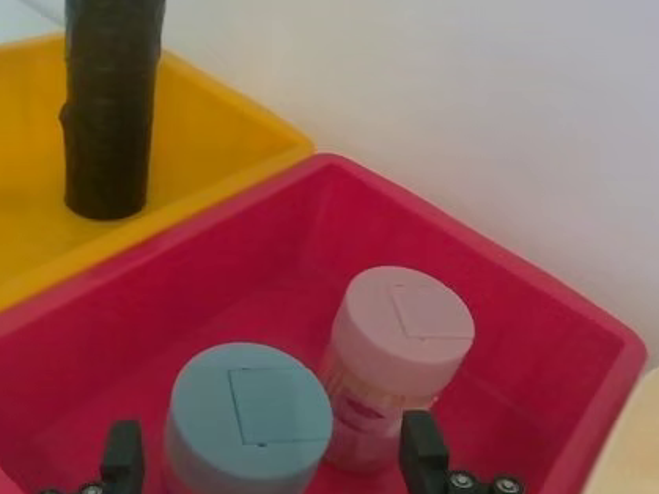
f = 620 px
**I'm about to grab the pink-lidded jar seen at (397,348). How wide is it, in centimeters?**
approx. 4 cm

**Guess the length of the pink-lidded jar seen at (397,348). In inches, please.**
approx. 3 in

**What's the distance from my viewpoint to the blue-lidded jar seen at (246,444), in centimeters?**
approx. 17 cm

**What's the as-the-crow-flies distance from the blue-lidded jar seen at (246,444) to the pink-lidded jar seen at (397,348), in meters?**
approx. 0.07 m

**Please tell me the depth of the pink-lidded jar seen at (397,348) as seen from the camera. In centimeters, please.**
approx. 21 cm

